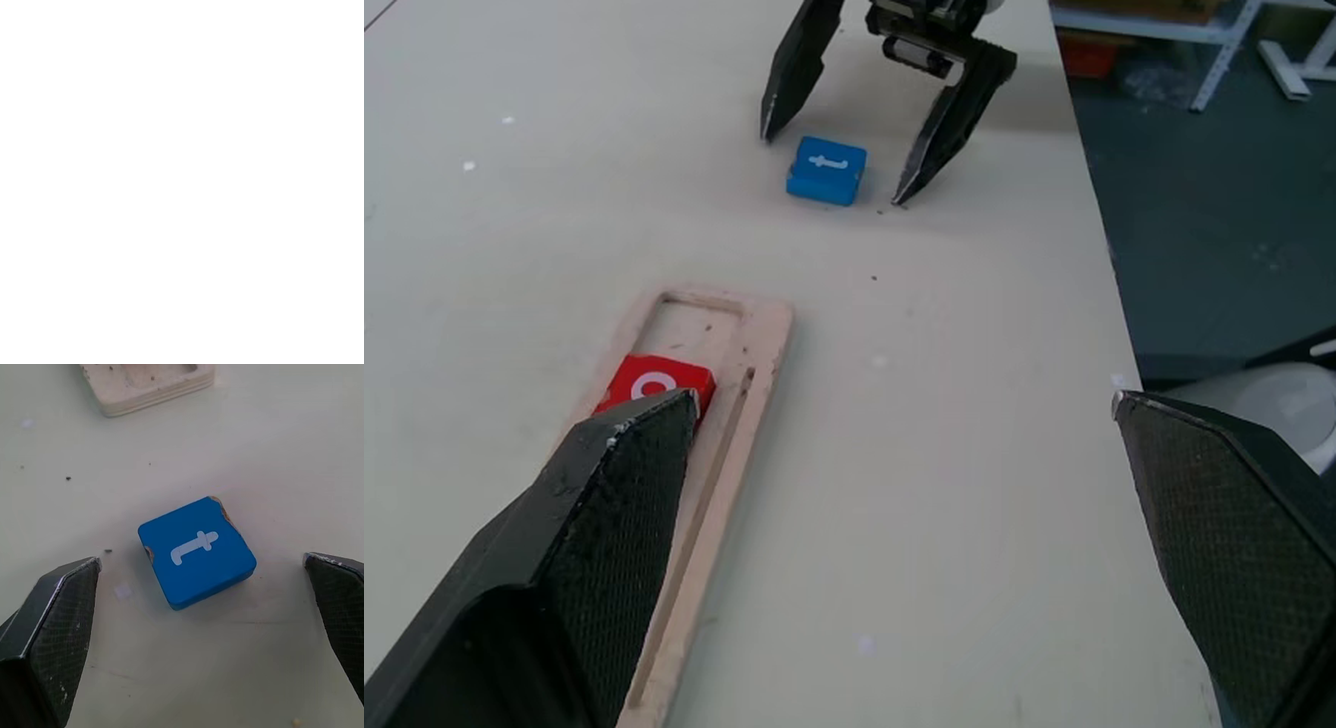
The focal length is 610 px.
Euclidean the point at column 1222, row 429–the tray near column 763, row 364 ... 16 cm
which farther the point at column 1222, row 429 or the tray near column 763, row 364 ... the tray near column 763, row 364
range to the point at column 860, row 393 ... 21 cm
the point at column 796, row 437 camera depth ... 20 cm
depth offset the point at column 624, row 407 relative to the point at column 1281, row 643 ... 3 cm
